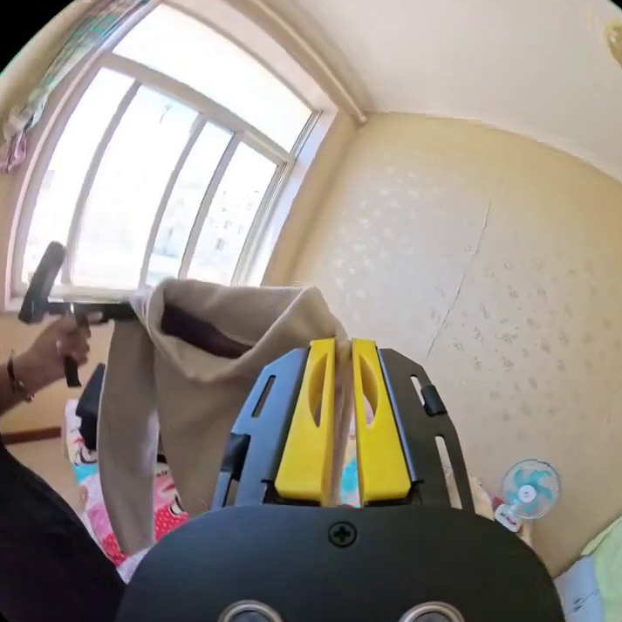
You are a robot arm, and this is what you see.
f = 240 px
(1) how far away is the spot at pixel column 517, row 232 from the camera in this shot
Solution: approx. 1.20 m
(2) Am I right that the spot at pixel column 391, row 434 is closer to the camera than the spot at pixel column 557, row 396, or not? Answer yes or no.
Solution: yes
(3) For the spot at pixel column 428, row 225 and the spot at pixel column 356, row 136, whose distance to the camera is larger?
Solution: the spot at pixel column 356, row 136
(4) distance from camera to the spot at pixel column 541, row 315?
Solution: approx. 1.08 m
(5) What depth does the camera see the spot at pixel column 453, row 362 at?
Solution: approx. 1.44 m
